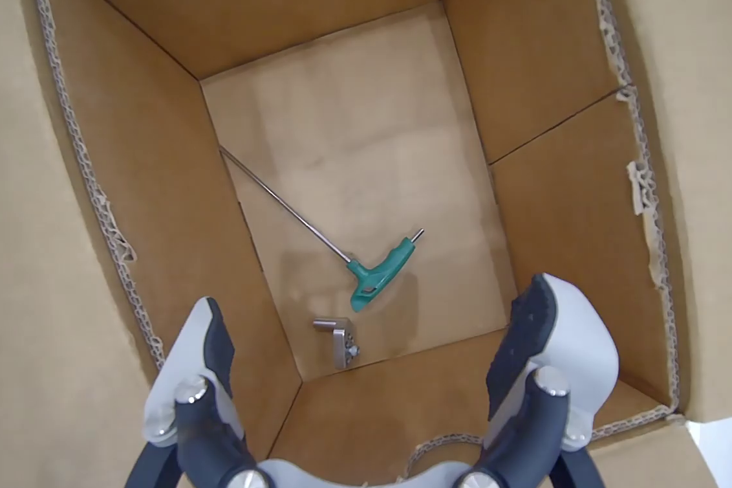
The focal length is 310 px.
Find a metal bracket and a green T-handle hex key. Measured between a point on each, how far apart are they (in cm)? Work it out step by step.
Metal bracket: pixel (344, 350), depth ~ 26.6 cm
Green T-handle hex key: pixel (376, 279), depth ~ 26.7 cm
Offset in the image plane ~ 6.7 cm
Depth offset = 26.7 - 26.6 = 0.1 cm
Total distance = sqrt(offset in the image plane**2 + depth offset**2) = sqrt(6.7**2 + 0.1**2) = 6.7 cm
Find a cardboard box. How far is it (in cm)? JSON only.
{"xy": [473, 108], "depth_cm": 25.9}
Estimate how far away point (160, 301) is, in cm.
14.6
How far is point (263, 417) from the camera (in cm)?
20.9
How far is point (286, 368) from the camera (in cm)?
26.9
